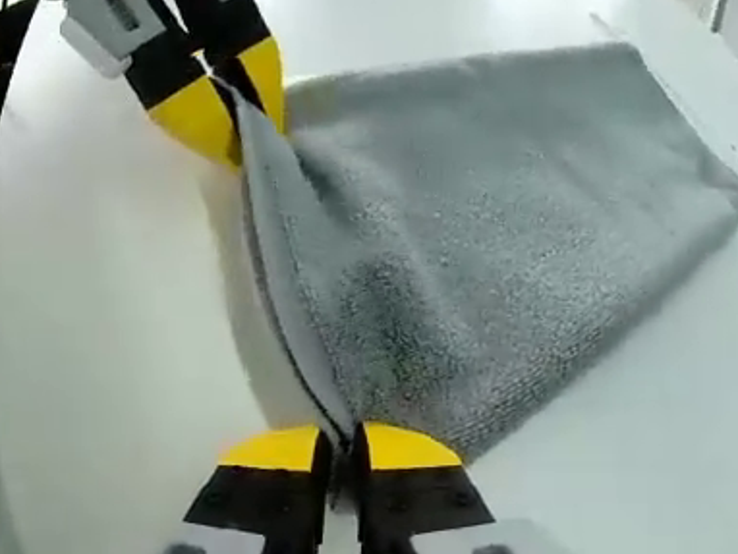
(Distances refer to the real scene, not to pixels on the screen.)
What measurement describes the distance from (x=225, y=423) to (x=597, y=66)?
321 mm

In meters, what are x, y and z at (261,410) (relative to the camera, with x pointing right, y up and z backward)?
(-0.036, -0.047, -0.134)

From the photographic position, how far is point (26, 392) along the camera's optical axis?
0.12 m

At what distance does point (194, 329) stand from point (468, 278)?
10.5 cm

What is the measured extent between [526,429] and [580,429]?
27 millimetres

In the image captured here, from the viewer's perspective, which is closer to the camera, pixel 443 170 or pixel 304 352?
pixel 304 352

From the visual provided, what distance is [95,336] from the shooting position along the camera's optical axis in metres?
0.13

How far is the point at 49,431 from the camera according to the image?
0.369 feet

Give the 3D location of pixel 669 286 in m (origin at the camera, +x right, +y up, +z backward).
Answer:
(0.164, -0.009, -0.179)

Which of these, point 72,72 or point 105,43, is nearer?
point 105,43

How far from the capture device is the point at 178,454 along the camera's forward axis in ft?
0.40

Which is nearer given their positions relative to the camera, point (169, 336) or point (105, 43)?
point (105, 43)

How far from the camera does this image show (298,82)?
7.51 inches

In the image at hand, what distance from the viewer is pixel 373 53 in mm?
232

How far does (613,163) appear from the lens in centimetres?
20.0

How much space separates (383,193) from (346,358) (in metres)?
0.07

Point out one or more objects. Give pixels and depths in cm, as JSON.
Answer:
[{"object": "towel", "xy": [501, 228], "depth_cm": 16.6}]

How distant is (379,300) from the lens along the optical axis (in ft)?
0.47
